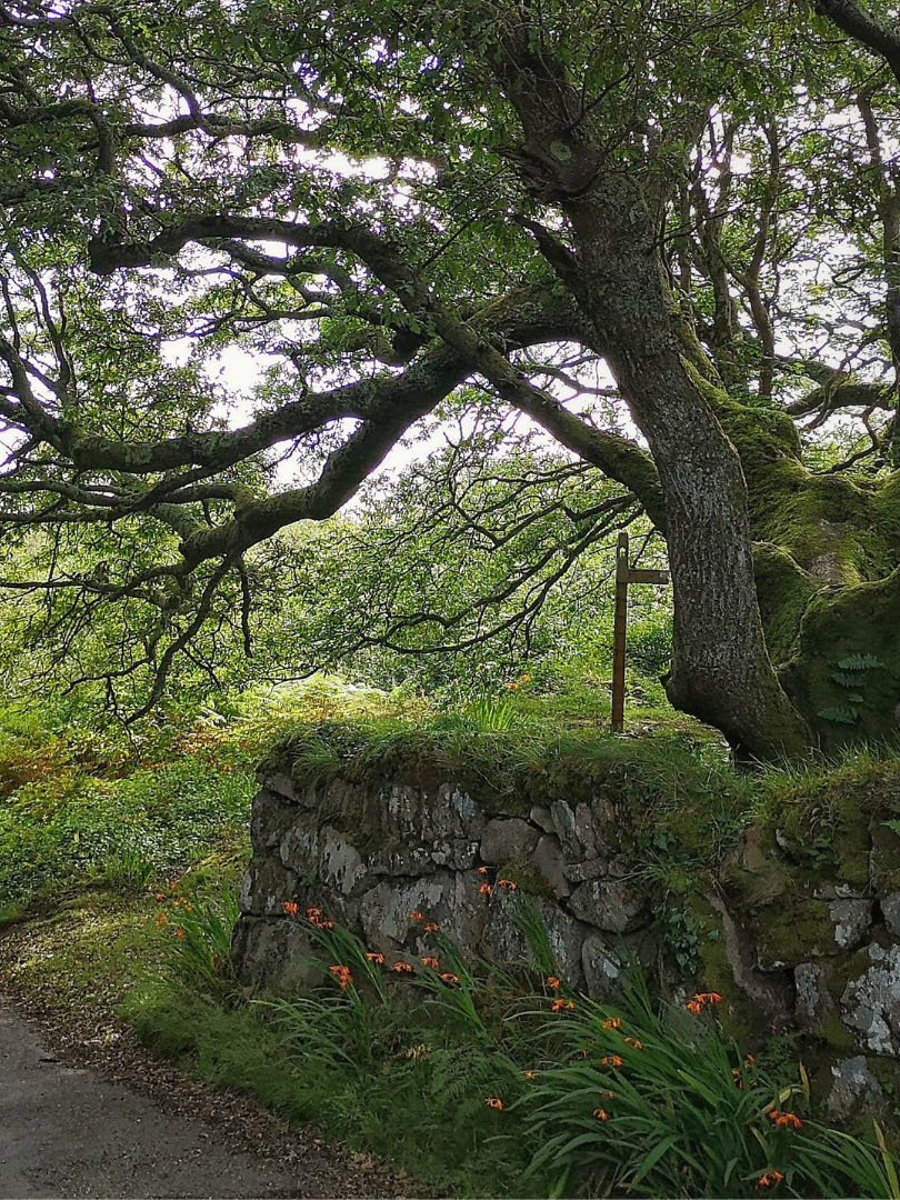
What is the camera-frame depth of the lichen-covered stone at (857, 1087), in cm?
393.6
